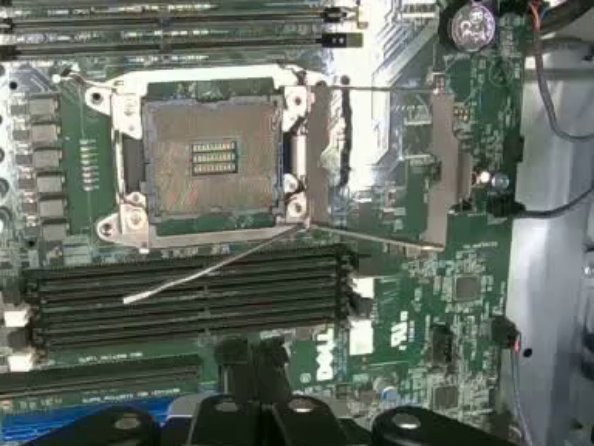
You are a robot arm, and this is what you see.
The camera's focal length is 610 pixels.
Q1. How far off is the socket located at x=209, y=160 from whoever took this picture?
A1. about 25.3 centimeters

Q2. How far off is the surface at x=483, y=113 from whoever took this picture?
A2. about 28.3 centimeters

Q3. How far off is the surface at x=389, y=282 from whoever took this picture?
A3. about 29.6 centimeters

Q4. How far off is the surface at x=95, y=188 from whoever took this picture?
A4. about 24.4 centimeters

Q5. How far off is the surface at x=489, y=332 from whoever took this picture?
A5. about 32.0 centimeters

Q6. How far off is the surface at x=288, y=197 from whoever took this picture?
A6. about 26.6 centimeters

